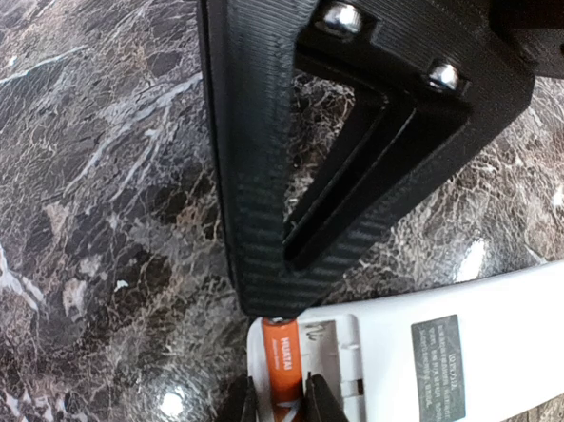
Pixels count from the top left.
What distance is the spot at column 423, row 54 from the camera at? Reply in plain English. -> Around 4.4 cm.
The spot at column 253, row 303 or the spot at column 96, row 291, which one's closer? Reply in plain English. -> The spot at column 253, row 303, by the look of it.
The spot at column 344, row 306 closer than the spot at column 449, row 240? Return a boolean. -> True
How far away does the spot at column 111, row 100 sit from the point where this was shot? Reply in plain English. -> The depth is 13.2 cm.
